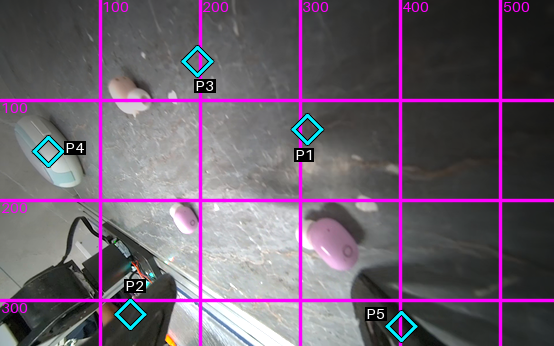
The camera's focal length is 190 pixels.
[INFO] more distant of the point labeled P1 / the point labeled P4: The point labeled P4.
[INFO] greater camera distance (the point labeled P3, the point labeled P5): The point labeled P3.
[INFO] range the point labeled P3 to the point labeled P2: 0.100 m.
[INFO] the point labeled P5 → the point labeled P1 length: 0.071 m.
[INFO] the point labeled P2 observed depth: 0.067 m.
